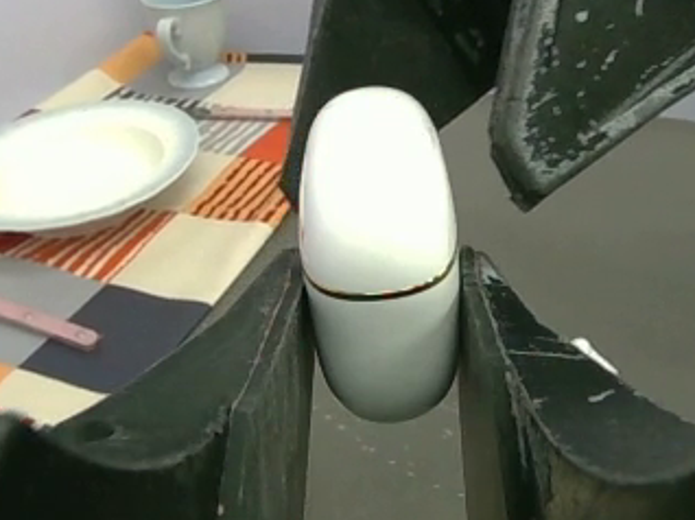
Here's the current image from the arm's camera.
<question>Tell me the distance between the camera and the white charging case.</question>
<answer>5in</answer>
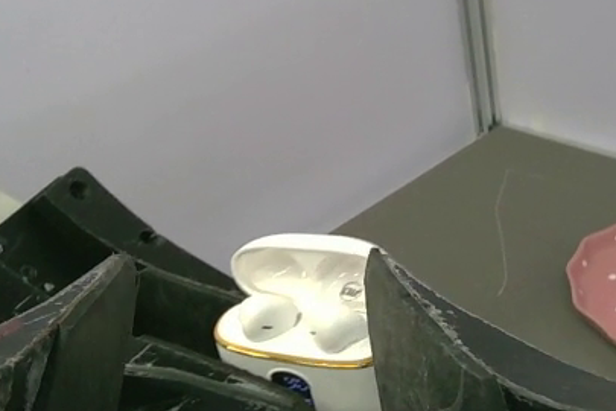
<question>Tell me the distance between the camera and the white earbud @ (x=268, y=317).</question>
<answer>7in</answer>
